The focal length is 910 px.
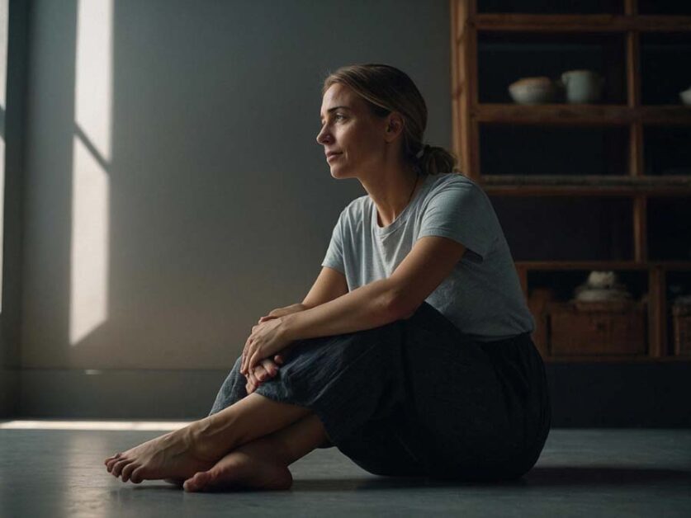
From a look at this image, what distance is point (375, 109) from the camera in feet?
6.52

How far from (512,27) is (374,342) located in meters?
2.51

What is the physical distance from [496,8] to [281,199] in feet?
4.35

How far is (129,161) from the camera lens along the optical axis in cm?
423

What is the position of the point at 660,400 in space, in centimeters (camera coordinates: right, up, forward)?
(129, -58, 372)

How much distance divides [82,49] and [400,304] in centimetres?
311

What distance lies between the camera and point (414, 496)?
5.42ft

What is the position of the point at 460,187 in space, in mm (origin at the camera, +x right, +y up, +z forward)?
(231, 144, 1835)

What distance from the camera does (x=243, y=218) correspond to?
422 cm

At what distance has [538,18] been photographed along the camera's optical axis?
12.5 feet

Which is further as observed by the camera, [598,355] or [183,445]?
[598,355]

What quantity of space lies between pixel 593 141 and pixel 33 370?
275 cm

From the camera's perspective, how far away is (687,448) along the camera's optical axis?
275cm

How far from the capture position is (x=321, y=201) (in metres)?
4.22

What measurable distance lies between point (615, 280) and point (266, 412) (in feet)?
7.96

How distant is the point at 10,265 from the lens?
4.09m

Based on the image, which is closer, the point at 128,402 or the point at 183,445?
the point at 183,445

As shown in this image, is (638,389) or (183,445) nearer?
(183,445)

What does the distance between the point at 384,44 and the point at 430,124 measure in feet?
1.43

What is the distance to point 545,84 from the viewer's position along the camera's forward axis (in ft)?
12.5

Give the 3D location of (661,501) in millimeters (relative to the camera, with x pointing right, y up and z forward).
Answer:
(561, -430, 1617)
